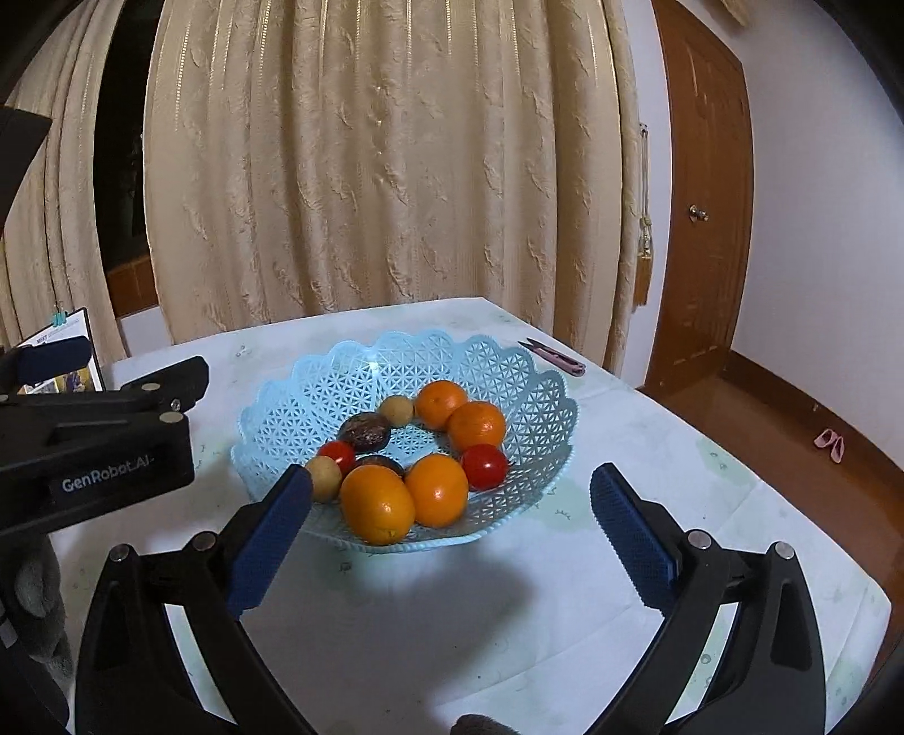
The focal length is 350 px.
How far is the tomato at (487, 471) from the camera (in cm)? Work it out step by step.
Physical size: about 2.8 cm
Edge pixels: (477, 444), (494, 487)
Apparent size = sqrt((494 - 477)^2 + (487 - 444)^2) = 46 px
Distance = focal length * physical size / apparent size = 350 * 2.8 / 46 = 21.3 cm
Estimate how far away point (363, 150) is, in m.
0.58
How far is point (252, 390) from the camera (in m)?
0.33
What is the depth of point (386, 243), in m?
0.65
